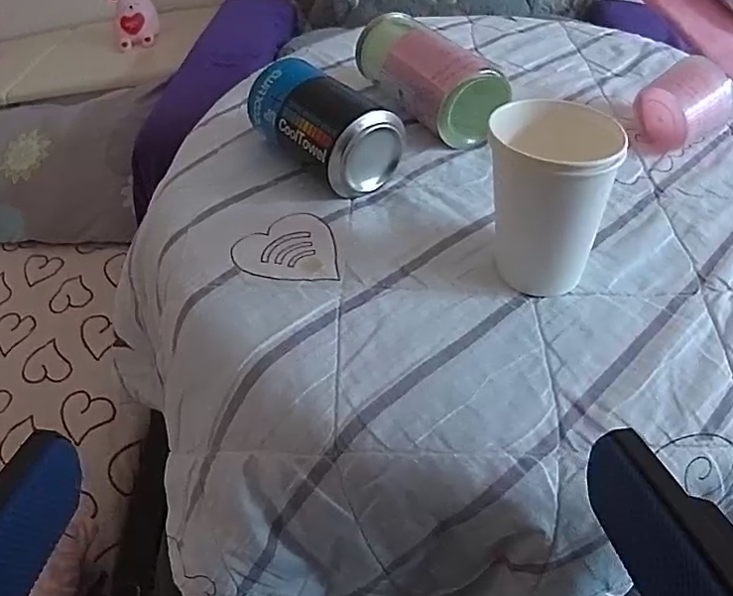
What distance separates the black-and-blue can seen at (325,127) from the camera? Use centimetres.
about 38.2 centimetres
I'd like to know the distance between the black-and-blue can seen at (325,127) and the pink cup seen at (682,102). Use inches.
about 10.7 inches
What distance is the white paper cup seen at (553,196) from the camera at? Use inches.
about 11.3 inches
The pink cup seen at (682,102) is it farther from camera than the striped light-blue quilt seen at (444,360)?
yes
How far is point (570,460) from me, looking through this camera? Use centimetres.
about 27.2 centimetres
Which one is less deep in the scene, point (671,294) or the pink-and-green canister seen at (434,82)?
point (671,294)
